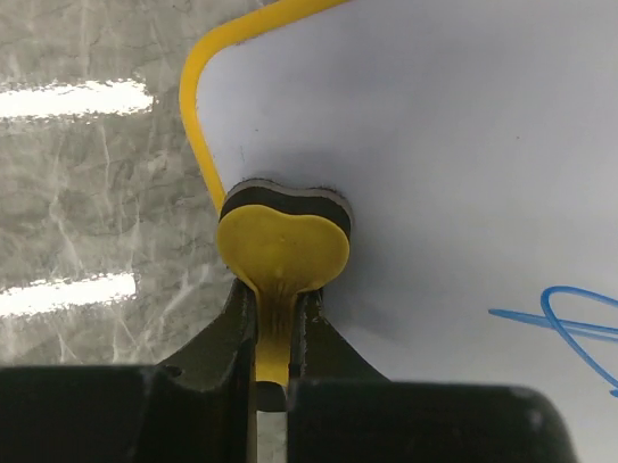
How far away does point (x=299, y=292) sit from the point where this was shot?
~12.8 cm
distance camera point (x=227, y=274)
~18.3 cm
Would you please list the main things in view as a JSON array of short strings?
["whiteboard", "yellow and black eraser", "blue marker scribble", "black gripper fingers", "grey marbled surface"]
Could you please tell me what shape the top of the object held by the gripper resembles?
A rounded heart shape
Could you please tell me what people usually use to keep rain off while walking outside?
An umbrella
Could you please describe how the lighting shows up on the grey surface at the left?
Bright overhead light reflects off the grey surface as two glaring white streaks.
